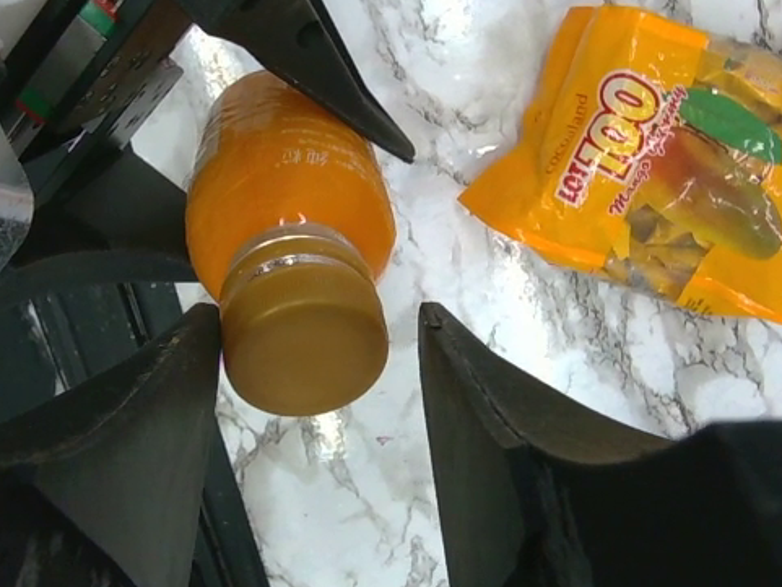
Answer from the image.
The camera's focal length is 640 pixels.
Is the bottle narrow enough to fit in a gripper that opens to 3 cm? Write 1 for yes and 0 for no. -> 0
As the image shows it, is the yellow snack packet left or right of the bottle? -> right
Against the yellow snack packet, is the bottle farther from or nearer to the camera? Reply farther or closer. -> closer
